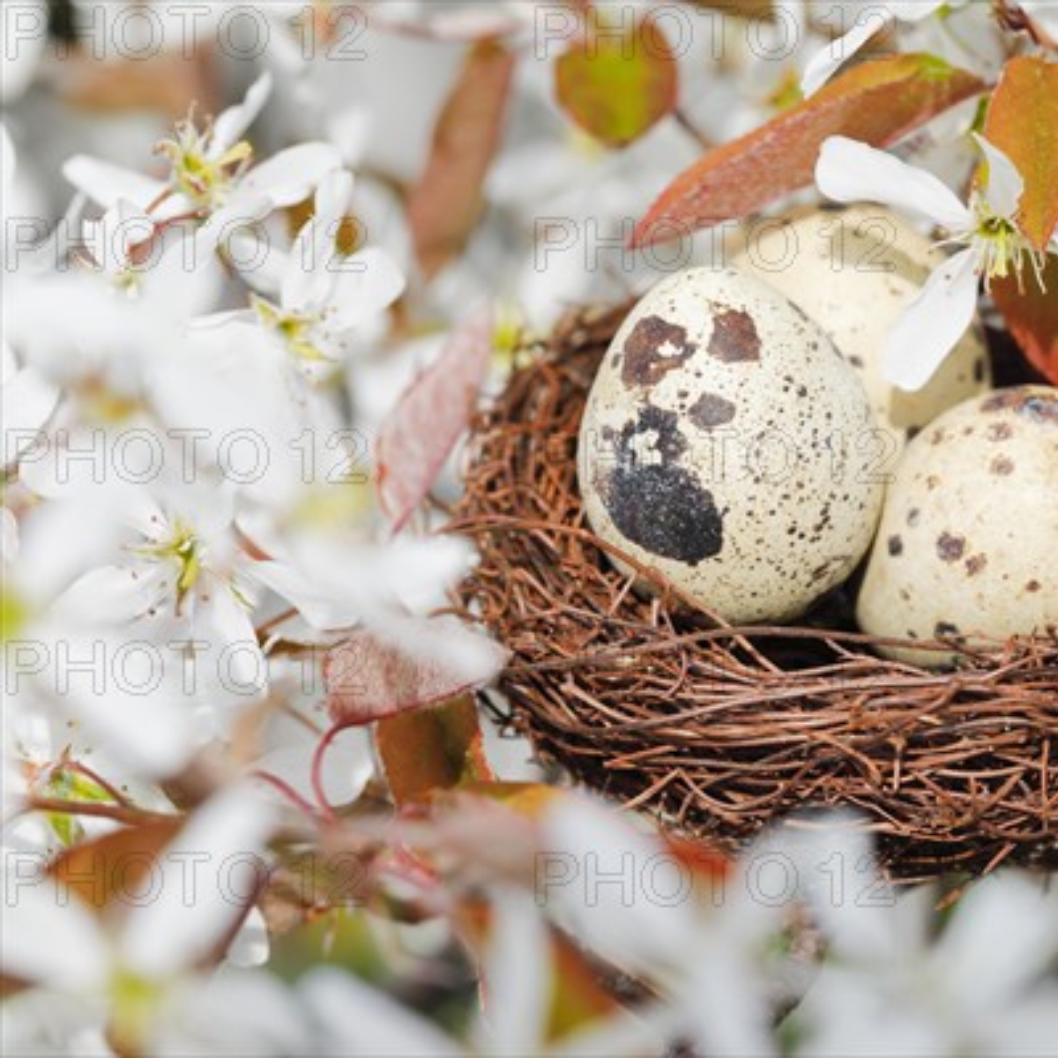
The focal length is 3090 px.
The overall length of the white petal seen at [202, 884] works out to 1.5 cm.
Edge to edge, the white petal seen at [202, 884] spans 0.7 cm.
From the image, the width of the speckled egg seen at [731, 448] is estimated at 2.8 cm.
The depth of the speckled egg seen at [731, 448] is 28.5 cm.
